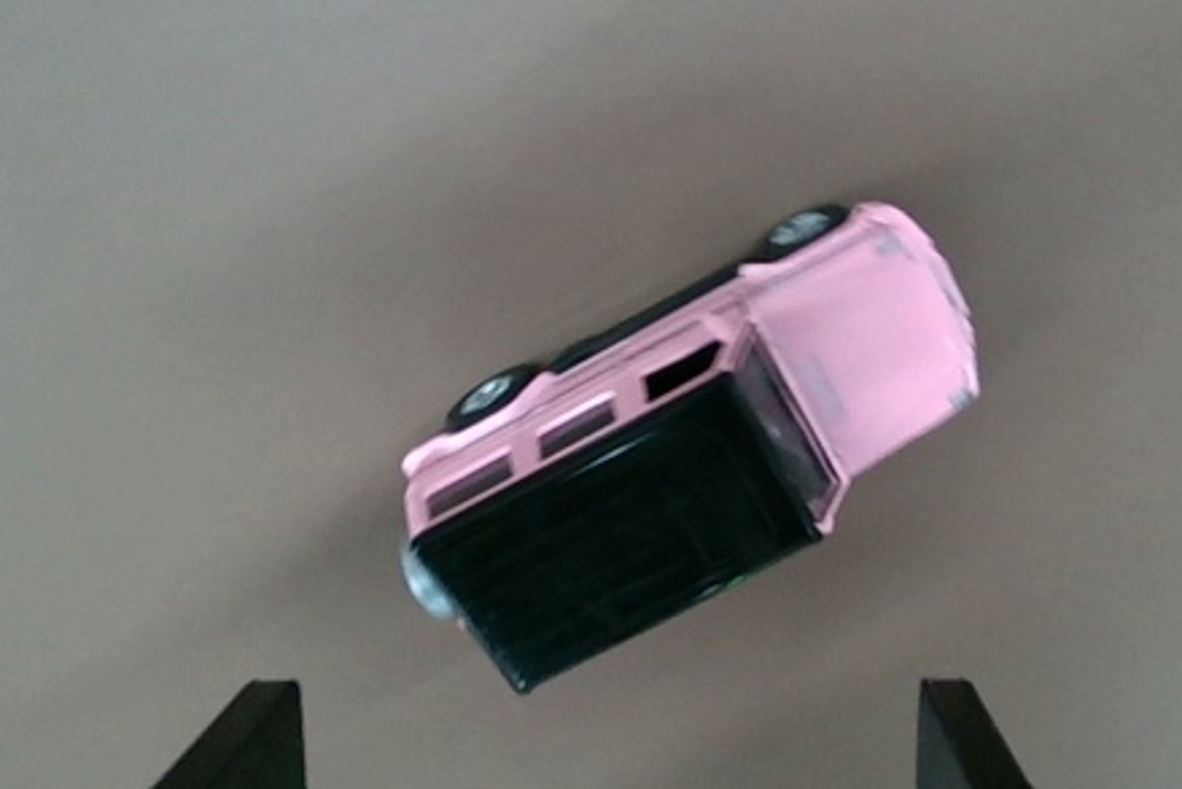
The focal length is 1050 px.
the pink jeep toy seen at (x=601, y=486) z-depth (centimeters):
19.9
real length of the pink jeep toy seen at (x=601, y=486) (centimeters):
12.9
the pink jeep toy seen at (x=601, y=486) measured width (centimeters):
6.1
